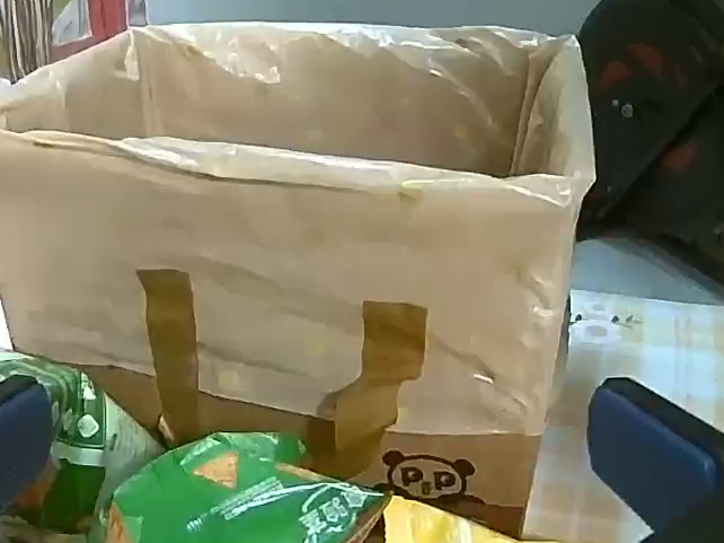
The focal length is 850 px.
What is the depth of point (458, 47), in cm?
51.6
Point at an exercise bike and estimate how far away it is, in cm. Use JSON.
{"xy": [709, 117], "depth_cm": 134.7}
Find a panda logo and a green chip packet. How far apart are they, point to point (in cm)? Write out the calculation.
Panda logo: at (427, 479), depth ~ 40.8 cm
Green chip packet: at (221, 525), depth ~ 29.3 cm
Offset in the image plane ~ 9.5 cm
Depth offset = 40.8 - 29.3 = 11.5 cm
Straight-line distance = sqrt(offset in the image plane**2 + depth offset**2) = sqrt(9.5**2 + 11.5**2) = 14.9 cm
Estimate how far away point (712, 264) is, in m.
1.50
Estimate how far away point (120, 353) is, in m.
0.43
